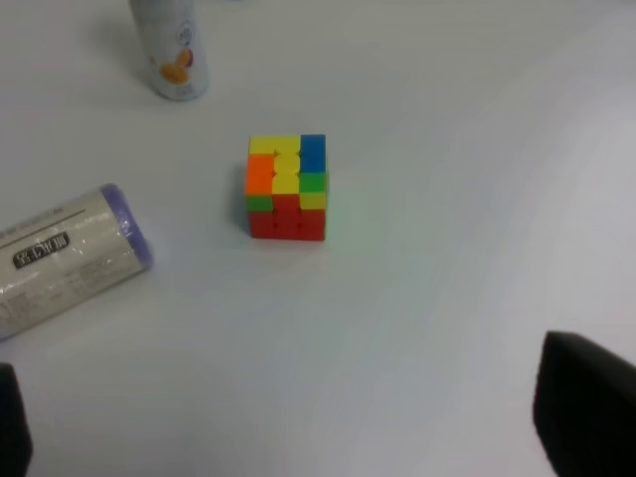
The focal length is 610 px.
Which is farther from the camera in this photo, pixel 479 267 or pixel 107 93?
pixel 107 93

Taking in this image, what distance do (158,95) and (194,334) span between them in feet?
0.79

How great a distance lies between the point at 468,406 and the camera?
383 mm

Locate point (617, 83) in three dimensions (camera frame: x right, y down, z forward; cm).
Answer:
(25.6, -14.6, 53.7)

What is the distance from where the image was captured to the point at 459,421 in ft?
1.24

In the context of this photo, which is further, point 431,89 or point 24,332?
point 431,89

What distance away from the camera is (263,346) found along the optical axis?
1.343ft

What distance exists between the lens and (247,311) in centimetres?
42.4

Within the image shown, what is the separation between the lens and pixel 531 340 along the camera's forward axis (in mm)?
407

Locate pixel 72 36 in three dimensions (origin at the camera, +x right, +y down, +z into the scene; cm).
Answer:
(-24.2, -20.7, 59.3)

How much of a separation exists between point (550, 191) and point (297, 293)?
0.21 m

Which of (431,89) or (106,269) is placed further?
(431,89)

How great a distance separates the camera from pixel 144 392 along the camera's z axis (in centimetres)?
39.4

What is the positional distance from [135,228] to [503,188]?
27.6 cm

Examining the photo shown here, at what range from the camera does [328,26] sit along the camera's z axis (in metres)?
0.59

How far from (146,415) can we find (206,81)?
29.7 cm

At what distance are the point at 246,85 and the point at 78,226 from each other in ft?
0.73

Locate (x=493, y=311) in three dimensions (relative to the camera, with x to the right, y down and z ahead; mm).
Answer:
(116, 41, 419)

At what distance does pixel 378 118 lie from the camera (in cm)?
52.2

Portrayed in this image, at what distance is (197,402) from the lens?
0.39 m

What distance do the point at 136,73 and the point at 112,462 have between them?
1.149ft
